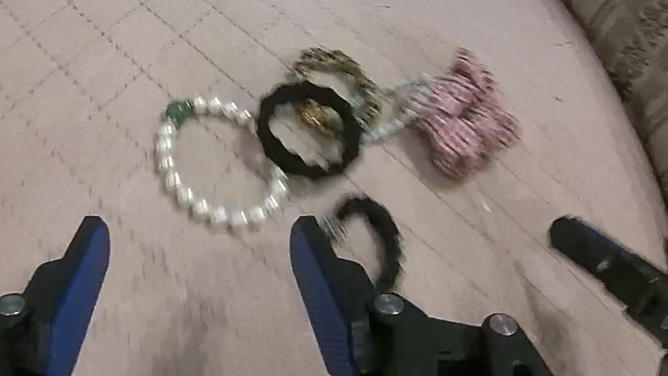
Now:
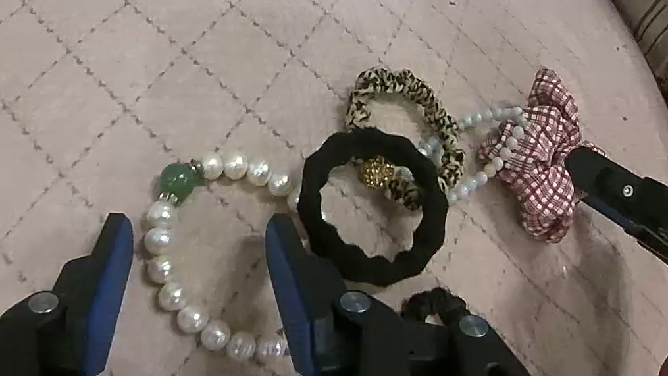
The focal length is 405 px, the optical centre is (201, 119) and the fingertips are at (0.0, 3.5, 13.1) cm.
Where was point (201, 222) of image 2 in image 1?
[192, 139]
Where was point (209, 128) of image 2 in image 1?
[197, 83]
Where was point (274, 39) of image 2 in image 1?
[242, 29]
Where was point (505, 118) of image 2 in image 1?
[415, 81]
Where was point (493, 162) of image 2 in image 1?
[406, 113]
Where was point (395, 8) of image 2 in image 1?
[336, 10]
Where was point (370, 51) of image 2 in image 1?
[313, 38]
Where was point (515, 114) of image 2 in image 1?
[422, 78]
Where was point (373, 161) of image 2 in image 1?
[309, 104]
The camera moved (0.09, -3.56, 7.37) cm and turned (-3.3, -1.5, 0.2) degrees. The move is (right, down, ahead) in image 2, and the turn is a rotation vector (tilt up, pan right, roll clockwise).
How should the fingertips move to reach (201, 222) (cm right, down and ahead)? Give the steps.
In image 1: (192, 139)
Lens distortion: small
With the camera's turn undone = (192, 139) rotated by (3.3, 1.5, -0.2) degrees = (203, 116)
Parallax in y = 116 - 222 = -106 px
Pixels from centre = 116 - 119 = -3 px
Depth = (focal length × move down - pixels from centre × move ahead) / parallax = (405 × (-3.56) - (-3) × 7.37) / (-106) = (-1441.8 - (-22.11)) / (-106) = -1419.69 / (-106) = 13.4 cm
Right of the camera = (x - centre x) × depth / focal length = (201 - 201) × 13.4 / 405 = 0.0 cm
Down from the camera = (y - centre y) × depth / focal length = (222 - 119) × 13.4 / 405 = 3.4 cm
Offset = (right, down, depth) - fingertips = (0.0, 3.4, 13.4) - (0.0, 3.5, 13.1) = (0.0, -0.1, 0.3) cm
Between the fingers? yes
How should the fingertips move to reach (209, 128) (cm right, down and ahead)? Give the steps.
In image 1: (197, 83)
Lens distortion: small
With the camera's turn undone = (197, 83) rotated by (3.3, 1.5, -0.2) degrees = (207, 59)
Parallax in y = 59 - 128 = -69 px
Pixels from centre = 59 - 119 = -60 px
Depth = (focal length × move down - pixels from centre × move ahead) / parallax = (405 × (-3.56) - (-60) × 7.37) / (-69) = (-1441.8 - (-442.2)) / (-69) = -999.6 / (-69) = 14.5 cm
Right of the camera = (x - centre x) × depth / focal length = (209 - 201) × 14.5 / 405 = 0.3 cm
Down from the camera = (y - centre y) × depth / focal length = (128 - 119) × 14.5 / 405 = 0.3 cm
Offset = (right, down, depth) - fingertips = (0.3, 0.3, 14.5) - (0.0, 3.5, 13.1) = (0.3, -3.2, 1.4) cm
Between the fingers? no
